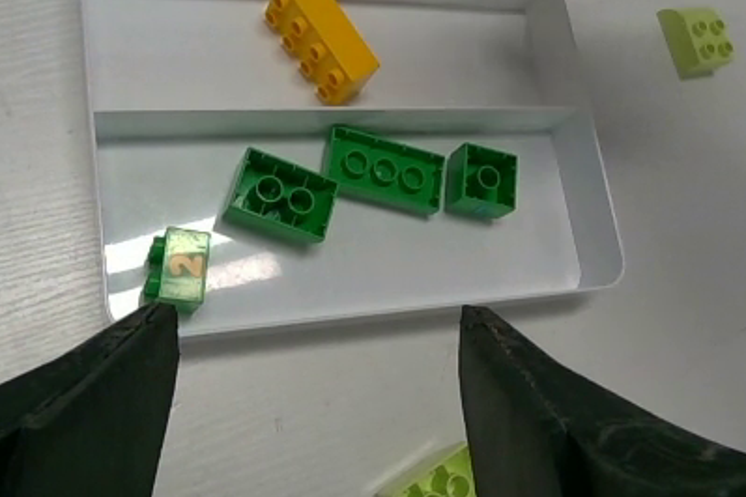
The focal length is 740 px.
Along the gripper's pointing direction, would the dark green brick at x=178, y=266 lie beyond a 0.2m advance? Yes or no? no
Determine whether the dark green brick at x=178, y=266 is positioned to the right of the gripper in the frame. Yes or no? no
